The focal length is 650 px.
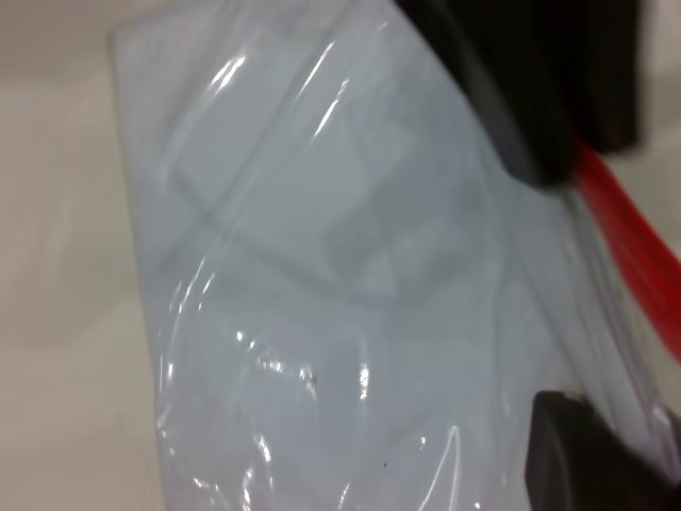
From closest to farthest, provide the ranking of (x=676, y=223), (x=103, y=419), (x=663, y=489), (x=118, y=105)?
(x=663, y=489) < (x=676, y=223) < (x=103, y=419) < (x=118, y=105)

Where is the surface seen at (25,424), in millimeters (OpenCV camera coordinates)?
(-132, 70, 279)

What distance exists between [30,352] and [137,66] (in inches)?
5.80

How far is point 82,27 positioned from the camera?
0.350 meters

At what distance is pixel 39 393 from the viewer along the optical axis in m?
0.282

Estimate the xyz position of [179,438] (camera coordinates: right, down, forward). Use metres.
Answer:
(-0.061, 0.070, 0.256)

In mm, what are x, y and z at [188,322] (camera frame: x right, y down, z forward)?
(-61, 25, 269)

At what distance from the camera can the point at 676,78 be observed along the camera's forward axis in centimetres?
23.7

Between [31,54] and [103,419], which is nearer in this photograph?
[103,419]

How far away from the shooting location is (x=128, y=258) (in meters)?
0.291

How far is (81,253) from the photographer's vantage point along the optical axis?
0.300 m

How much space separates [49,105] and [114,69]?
4.0cm

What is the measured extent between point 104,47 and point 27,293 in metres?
0.133

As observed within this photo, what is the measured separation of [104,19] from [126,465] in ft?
0.756

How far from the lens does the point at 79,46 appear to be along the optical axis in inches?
13.60

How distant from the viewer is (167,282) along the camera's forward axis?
278 millimetres

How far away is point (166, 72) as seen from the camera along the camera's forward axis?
317 mm

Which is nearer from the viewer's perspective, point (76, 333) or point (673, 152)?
point (673, 152)

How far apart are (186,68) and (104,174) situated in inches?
2.51

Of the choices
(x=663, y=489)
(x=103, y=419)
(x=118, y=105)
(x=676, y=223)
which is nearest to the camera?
(x=663, y=489)

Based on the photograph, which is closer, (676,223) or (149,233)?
(676,223)

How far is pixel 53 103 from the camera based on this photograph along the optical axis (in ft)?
1.108

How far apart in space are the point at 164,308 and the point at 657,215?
19.3cm
